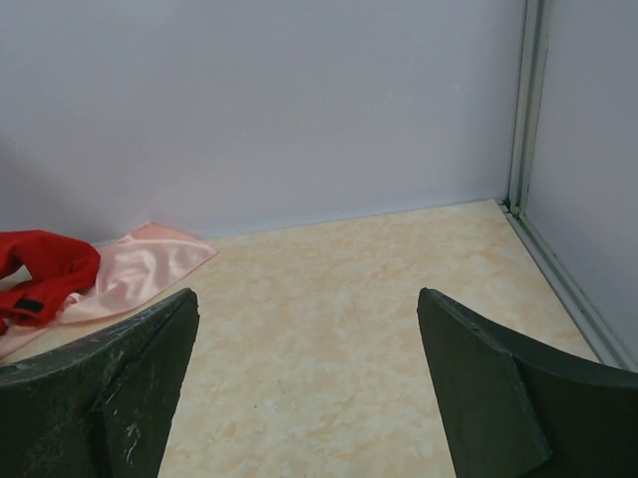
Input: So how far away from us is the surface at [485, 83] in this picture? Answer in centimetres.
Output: 65.3
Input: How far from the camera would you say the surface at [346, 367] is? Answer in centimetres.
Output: 49.7
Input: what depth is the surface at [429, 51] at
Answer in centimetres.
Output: 62.9
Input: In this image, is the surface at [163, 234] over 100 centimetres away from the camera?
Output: Nope.
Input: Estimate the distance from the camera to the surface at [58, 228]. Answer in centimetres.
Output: 86.3
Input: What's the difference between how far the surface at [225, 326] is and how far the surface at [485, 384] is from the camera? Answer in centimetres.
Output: 50.9
